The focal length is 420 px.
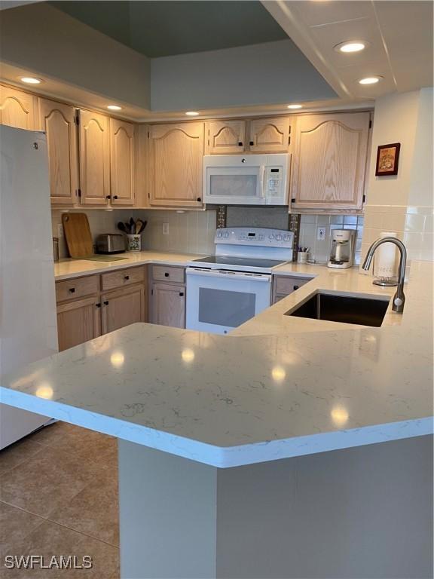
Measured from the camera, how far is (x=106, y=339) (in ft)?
3.76

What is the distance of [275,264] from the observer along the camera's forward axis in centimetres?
341

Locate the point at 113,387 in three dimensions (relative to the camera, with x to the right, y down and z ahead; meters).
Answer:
(-0.21, 0.20, 0.83)

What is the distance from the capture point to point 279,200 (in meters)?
3.29

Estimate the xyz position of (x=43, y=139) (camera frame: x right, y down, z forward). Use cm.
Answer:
(-94, -81, 226)

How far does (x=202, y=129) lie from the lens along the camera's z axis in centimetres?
351

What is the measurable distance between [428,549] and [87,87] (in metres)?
3.07

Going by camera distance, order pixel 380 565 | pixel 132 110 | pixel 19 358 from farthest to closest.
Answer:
pixel 132 110, pixel 19 358, pixel 380 565

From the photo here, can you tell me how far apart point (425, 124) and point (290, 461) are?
2.47 m

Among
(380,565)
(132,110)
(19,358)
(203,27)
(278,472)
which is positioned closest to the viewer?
(278,472)

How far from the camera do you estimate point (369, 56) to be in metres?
1.95

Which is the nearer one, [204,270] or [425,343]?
[425,343]

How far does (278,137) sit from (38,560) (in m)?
3.03

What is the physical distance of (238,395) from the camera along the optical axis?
80 cm

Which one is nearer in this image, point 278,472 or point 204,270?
point 278,472

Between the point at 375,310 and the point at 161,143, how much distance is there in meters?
2.38

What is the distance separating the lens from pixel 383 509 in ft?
3.51

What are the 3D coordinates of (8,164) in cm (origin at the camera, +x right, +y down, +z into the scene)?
(-104, -62, 208)

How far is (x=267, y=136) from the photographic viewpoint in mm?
3301

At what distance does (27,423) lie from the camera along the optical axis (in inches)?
93.9

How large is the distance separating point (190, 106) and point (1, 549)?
3.08m

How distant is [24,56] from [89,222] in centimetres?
149
